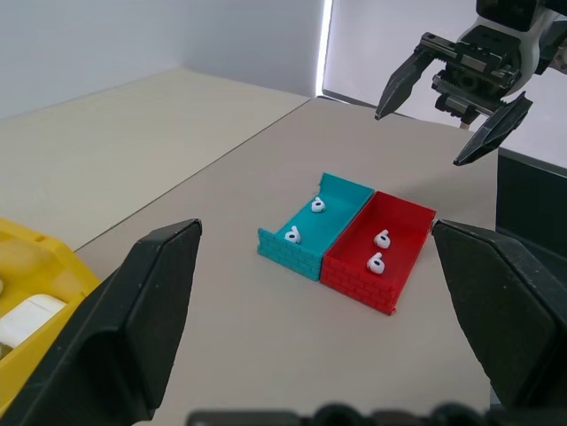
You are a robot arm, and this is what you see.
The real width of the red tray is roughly 7.7 centimetres.
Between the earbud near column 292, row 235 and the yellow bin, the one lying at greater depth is the earbud.
